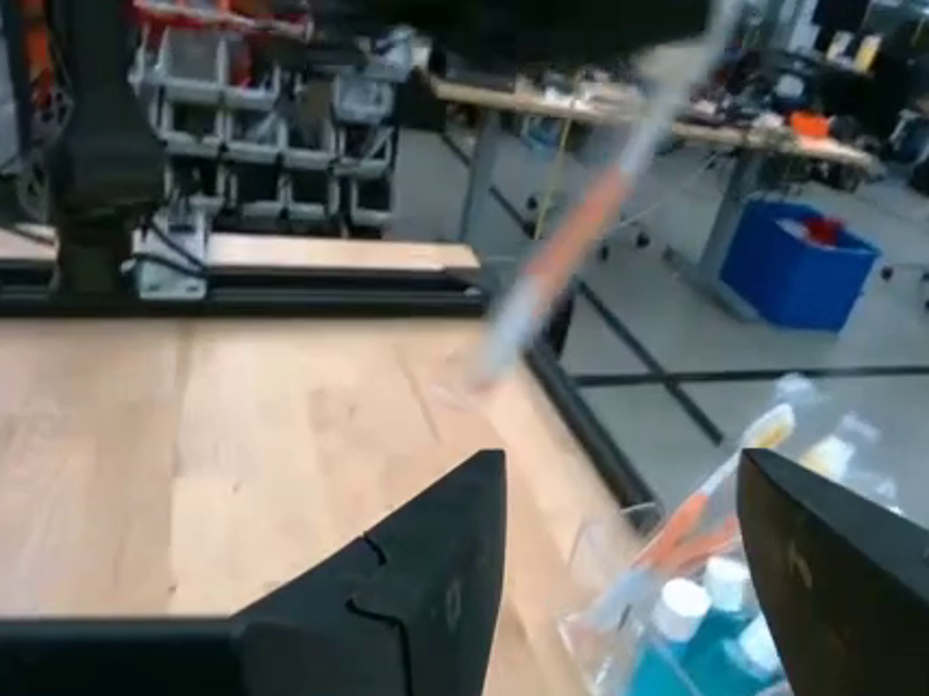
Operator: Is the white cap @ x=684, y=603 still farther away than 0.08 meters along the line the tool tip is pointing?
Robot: yes
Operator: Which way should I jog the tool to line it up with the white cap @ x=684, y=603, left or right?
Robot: right
